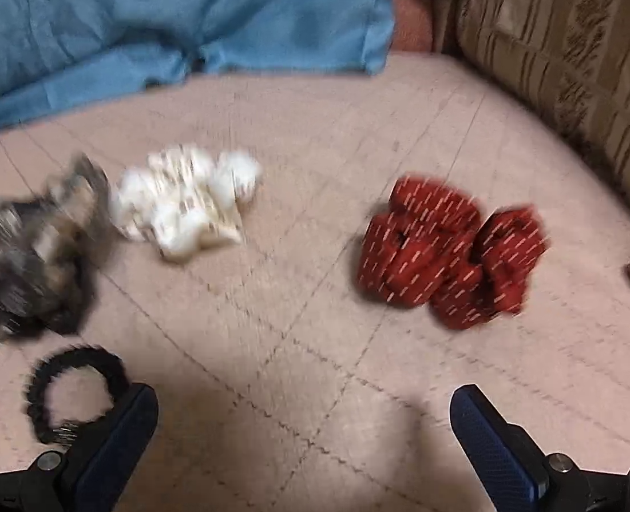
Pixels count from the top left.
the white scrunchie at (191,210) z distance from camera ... 16 centimeters
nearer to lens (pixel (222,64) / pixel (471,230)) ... Pixel (471,230)
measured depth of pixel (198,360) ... 15 centimeters
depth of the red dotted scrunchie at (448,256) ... 15 centimeters
